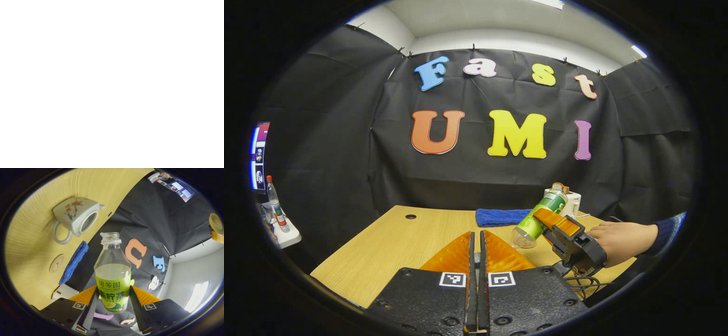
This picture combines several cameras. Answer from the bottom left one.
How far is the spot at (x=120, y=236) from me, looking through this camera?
80.5 cm
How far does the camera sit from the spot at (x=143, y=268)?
86.9 cm
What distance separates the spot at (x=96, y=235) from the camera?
69.6 cm
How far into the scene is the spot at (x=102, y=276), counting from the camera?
10.4 cm
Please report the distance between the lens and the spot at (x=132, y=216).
86.0 cm
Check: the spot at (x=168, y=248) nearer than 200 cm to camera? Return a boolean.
true
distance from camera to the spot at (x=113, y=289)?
10.1 cm
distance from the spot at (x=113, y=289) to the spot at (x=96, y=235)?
65.8 cm
